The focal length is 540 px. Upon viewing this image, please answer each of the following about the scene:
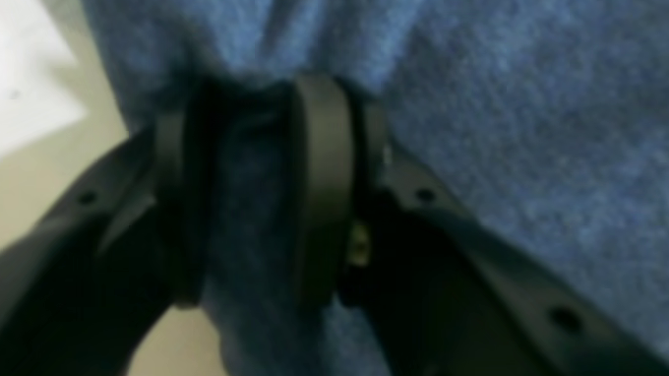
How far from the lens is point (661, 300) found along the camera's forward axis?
0.466 ft

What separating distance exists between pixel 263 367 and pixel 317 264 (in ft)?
0.108

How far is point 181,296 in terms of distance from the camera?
0.096 metres

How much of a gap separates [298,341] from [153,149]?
49 millimetres

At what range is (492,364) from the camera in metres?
0.068

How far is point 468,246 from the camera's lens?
75 millimetres

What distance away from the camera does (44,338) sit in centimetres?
6.3

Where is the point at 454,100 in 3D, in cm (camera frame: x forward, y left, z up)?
(11.9, -2.5, 1.9)

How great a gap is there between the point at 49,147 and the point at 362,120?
69 millimetres

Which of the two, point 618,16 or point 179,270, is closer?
point 179,270

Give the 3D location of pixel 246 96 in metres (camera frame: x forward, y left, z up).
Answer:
(0.104, 0.018, 0.018)

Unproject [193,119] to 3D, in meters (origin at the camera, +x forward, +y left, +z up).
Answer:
(0.090, 0.025, 0.012)

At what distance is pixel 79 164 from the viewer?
0.112 meters

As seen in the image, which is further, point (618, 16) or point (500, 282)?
point (618, 16)

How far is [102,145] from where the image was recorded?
113mm

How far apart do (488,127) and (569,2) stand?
0.033 metres

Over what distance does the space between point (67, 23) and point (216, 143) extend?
0.043 m

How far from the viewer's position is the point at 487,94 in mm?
120

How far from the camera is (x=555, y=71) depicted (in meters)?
0.123

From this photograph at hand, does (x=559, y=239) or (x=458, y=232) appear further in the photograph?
(x=559, y=239)
